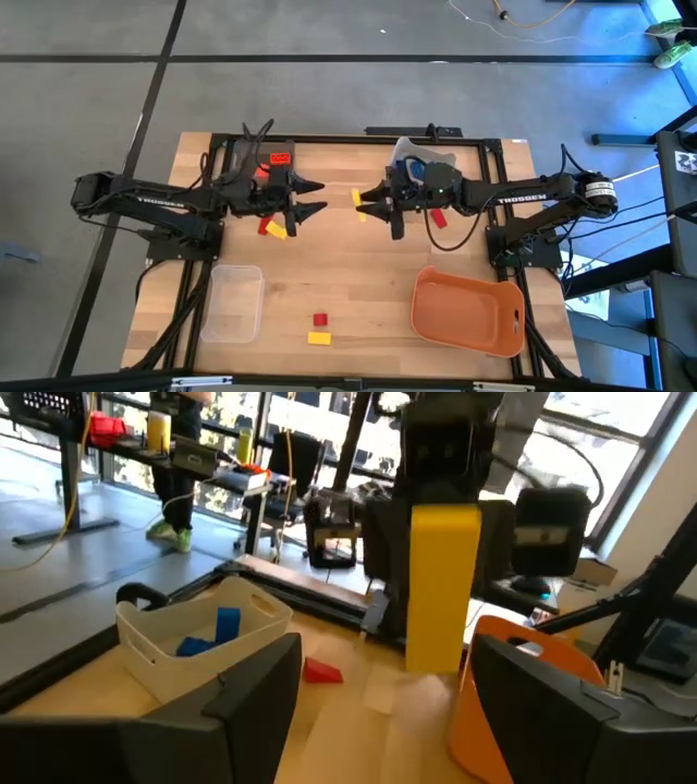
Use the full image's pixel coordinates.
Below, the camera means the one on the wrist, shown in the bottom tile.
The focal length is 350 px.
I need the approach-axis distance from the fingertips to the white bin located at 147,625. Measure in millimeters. Approximately 317 millimeters
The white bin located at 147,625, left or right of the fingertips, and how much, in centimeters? Left 27.9 centimeters
